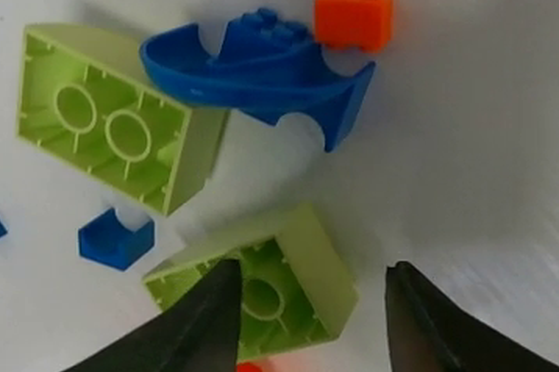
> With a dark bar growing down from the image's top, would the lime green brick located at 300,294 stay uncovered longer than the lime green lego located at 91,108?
yes
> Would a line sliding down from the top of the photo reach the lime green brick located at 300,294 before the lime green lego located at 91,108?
no
